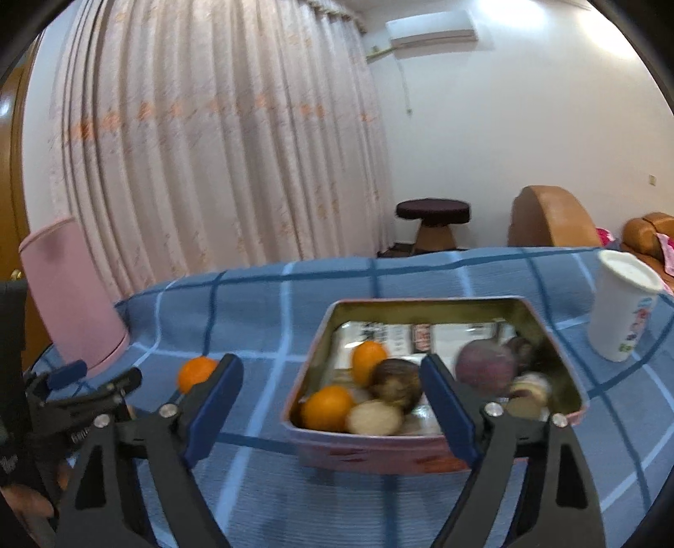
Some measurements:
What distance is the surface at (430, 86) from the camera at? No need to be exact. About 1.67 meters
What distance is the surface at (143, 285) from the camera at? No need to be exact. About 0.84 meters
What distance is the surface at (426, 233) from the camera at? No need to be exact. About 1.90 meters
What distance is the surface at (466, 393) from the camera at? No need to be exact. About 0.08 meters
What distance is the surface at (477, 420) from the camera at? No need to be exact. About 0.06 meters
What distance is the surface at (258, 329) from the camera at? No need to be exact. About 0.29 meters
